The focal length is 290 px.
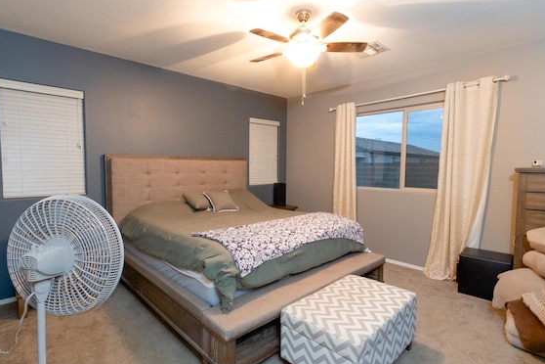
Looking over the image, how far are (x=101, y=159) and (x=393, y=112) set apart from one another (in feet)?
11.7

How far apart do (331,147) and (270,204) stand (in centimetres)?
134

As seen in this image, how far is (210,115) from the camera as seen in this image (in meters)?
4.00

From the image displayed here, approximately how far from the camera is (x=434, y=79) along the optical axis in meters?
3.49

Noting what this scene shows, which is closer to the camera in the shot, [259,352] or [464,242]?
[259,352]

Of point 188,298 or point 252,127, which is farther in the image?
point 252,127

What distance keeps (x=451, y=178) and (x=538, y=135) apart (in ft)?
2.58

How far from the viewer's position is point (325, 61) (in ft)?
10.9

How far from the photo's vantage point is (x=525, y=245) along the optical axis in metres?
2.69

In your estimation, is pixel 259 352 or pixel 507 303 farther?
pixel 507 303

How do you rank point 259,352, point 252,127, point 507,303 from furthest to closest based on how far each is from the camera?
point 252,127
point 507,303
point 259,352

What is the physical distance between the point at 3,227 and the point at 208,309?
2203 millimetres

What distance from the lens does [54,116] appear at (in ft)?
9.11

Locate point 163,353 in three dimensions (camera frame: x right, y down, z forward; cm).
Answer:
(-73, 115, 189)

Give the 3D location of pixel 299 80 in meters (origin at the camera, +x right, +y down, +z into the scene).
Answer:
(0.35, -1.36, 4.02)

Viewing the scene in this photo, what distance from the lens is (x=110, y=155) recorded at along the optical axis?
10.1ft

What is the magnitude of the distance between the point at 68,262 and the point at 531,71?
394 centimetres

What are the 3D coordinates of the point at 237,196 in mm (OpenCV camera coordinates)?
(-459, 187, 3776)

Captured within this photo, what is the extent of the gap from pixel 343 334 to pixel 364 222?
111 inches

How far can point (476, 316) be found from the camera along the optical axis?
99.4 inches

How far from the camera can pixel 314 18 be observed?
2358 mm

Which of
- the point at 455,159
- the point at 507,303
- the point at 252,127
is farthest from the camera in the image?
the point at 252,127

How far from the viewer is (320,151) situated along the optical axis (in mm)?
4600
